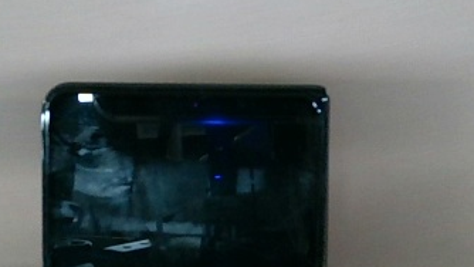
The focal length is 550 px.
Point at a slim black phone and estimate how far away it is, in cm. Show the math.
Position in the image: (188, 191)
Endpoints: (44, 265), (324, 265)
Size in pixels = 324 - 44 = 280 px
Actual size ≈ 6.8 cm
Depth = focal length * actual size / size in pixels = 550 * 6.8 / 280 = 13.4 cm
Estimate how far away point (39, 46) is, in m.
0.178
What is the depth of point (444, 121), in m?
0.177
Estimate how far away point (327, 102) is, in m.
0.132
